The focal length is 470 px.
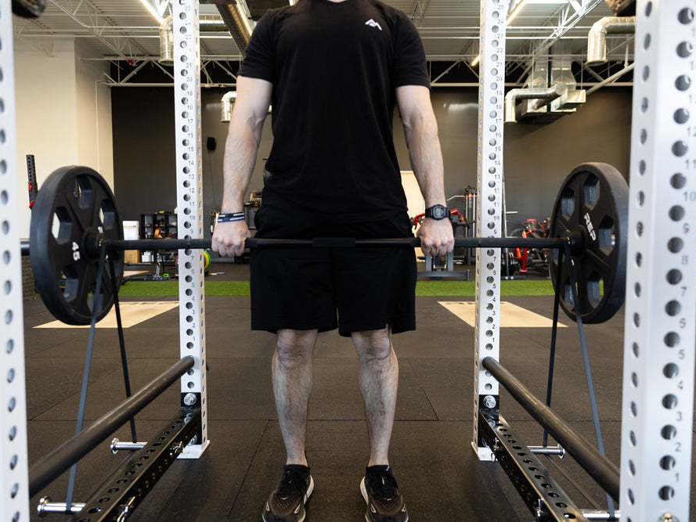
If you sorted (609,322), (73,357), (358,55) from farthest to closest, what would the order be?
(609,322), (73,357), (358,55)

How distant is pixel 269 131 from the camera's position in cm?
1018

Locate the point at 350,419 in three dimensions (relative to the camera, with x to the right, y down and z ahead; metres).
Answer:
(0.01, 0.67, 2.01)

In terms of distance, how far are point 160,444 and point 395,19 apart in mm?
1435

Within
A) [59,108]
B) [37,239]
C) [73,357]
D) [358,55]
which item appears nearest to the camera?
[37,239]

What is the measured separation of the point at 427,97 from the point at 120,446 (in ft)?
4.91

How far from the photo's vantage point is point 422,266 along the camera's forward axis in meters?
9.33

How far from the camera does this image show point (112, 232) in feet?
4.81

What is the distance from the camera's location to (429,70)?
10.2m

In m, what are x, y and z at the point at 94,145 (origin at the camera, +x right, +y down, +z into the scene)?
(-5.18, -2.36, 9.68)

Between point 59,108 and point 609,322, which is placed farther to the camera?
point 59,108

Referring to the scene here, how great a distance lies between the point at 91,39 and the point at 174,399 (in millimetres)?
9556

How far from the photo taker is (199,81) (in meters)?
1.64

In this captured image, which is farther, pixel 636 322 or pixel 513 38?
pixel 513 38

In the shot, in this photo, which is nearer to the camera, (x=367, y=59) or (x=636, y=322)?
(x=636, y=322)

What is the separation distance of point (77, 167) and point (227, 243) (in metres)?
0.42

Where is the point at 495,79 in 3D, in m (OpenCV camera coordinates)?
(0.48, -0.59, 1.54)

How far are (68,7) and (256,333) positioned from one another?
24.0 feet

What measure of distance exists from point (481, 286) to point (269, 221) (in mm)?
766

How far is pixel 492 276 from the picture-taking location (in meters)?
1.63

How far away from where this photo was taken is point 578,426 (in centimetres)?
194

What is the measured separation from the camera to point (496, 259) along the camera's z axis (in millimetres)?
1628

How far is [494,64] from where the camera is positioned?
154 cm
